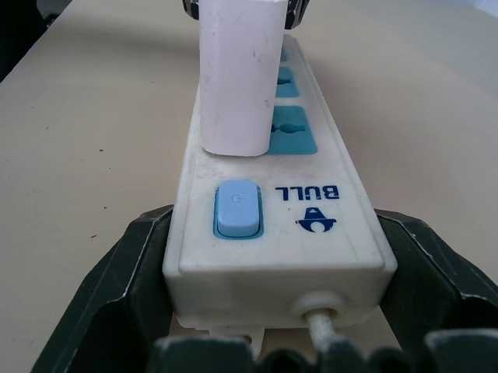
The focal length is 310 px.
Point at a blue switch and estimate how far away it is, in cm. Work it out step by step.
Position in the image: (236, 208)
Opposite edges: (214, 208), (259, 209)
Apparent size = sqrt((259 - 214)^2 + (209 - 208)^2) = 45 px
Physical size: about 1.1 cm
Depth = focal length * physical size / apparent size = 310 * 1.1 / 45 = 7.6 cm
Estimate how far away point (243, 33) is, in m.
0.074
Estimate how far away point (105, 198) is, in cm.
12.6
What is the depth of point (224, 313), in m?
0.077
